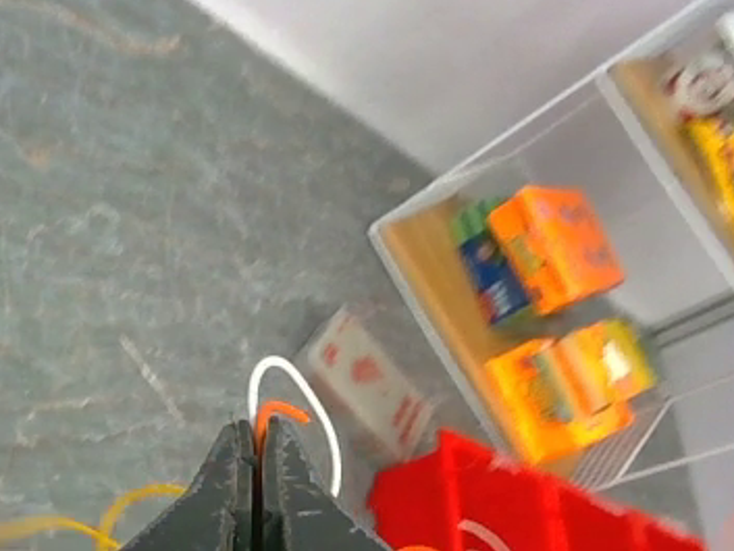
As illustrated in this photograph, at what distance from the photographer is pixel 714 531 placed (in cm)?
99.3

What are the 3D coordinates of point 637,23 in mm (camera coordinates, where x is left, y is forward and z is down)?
(-251, 817, -234)

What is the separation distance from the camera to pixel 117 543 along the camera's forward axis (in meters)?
0.086

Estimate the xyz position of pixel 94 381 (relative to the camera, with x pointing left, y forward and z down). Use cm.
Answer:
(16.4, 47.2, 6.3)

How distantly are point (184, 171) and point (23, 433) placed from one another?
26.1cm

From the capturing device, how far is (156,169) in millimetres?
599

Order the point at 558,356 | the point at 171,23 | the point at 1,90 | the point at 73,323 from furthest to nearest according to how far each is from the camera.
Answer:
the point at 558,356 > the point at 171,23 > the point at 1,90 > the point at 73,323

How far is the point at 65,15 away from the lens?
0.608 m

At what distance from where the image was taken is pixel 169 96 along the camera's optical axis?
649 millimetres

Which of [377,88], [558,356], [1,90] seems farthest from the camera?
[377,88]

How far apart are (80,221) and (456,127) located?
1.587 ft

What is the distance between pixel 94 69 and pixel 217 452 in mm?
541

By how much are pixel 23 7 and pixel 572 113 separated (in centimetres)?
54.5

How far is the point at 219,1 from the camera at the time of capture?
2.486 ft

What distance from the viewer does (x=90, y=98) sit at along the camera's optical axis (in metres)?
0.586

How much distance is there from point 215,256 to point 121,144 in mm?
106

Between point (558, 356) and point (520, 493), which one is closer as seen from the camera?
point (520, 493)

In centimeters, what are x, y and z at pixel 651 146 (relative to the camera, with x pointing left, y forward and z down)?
(-20.4, 62.7, -9.2)

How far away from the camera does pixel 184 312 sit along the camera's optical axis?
550 mm

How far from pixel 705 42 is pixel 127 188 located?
17.68 inches

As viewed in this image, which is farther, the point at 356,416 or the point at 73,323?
the point at 356,416

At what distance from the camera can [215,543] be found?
0.284 feet

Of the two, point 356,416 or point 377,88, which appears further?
point 377,88
